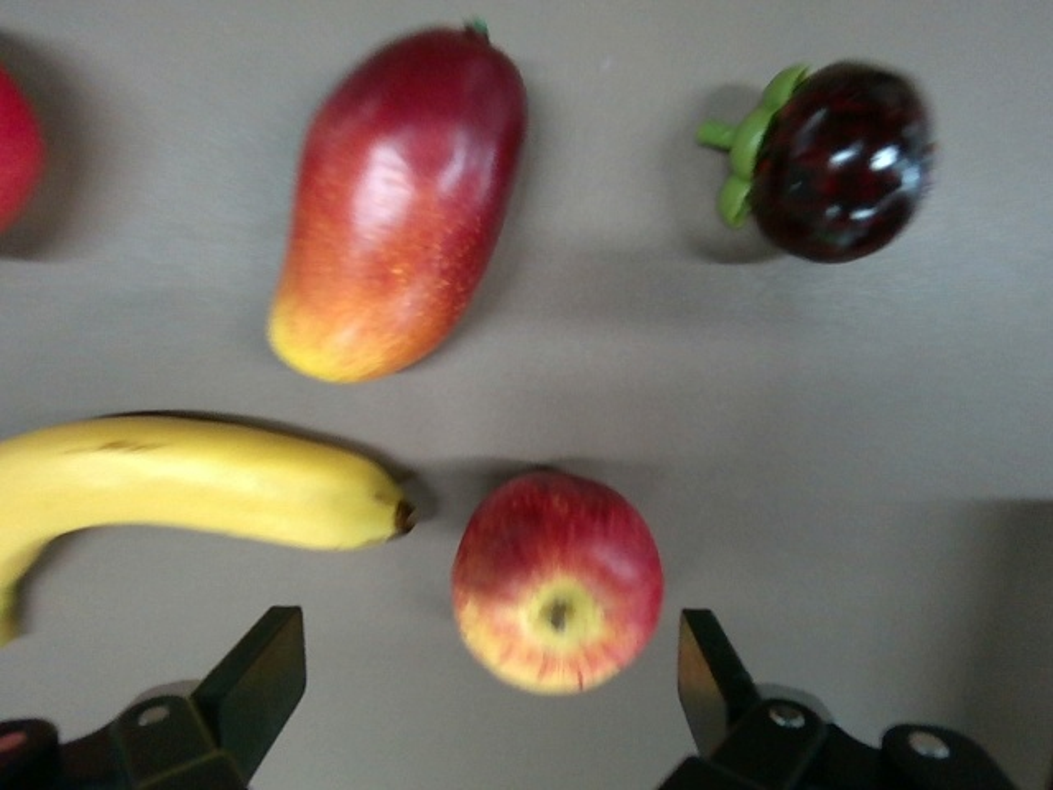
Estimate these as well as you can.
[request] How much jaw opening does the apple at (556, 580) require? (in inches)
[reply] 2.8
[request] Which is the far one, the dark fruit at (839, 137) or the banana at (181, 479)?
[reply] banana
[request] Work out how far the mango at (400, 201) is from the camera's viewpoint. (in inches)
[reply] 7.3
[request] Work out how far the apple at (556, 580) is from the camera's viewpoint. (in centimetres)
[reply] 20.4
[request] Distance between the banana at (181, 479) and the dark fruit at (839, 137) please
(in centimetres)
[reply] 24.3
